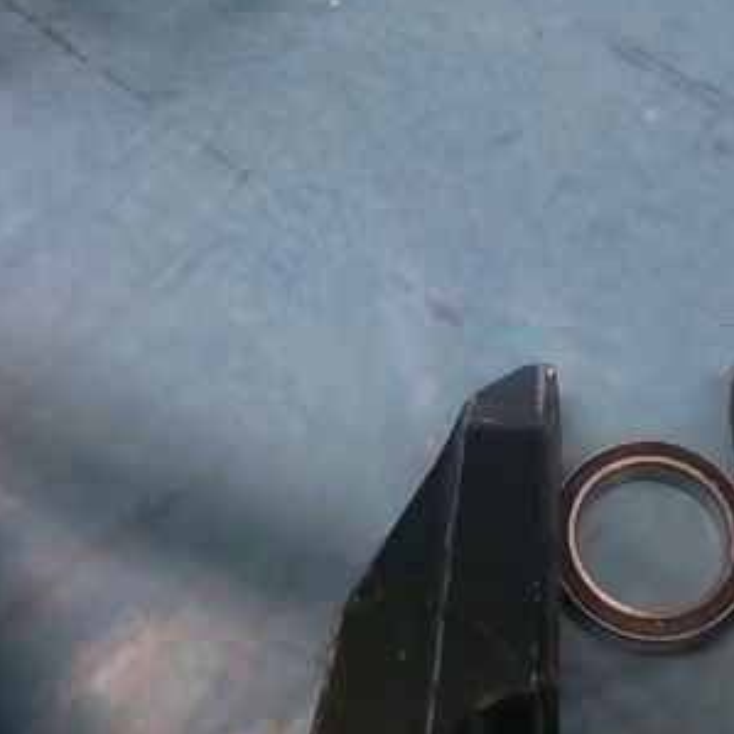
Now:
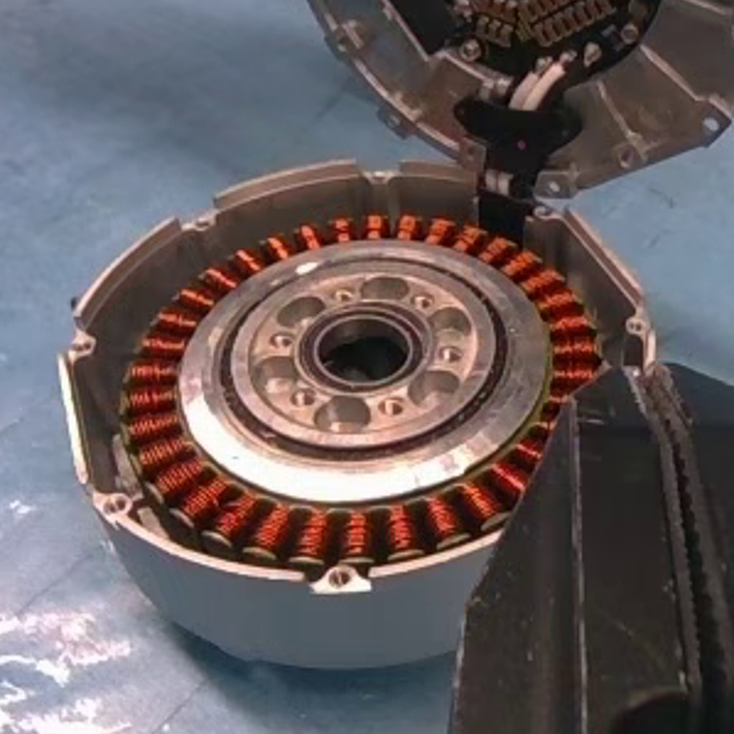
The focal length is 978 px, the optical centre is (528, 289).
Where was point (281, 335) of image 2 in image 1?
out of view
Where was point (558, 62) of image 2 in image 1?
out of view
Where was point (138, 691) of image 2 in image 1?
out of view
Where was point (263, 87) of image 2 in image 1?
out of view
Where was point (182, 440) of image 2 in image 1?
out of view
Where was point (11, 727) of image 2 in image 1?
out of view
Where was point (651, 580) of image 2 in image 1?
on the gripper
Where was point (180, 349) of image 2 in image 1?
out of view
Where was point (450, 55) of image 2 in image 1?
out of view
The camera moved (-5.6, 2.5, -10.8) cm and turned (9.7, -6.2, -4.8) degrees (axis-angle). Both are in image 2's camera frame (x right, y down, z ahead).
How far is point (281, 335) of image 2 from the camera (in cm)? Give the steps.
Same point in image 1: out of view, so can't triangulate
Estimated depth ≈ 16.4 cm
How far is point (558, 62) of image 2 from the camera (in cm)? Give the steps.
Same point in image 1: out of view, so can't triangulate
Estimated depth ≈ 17.3 cm
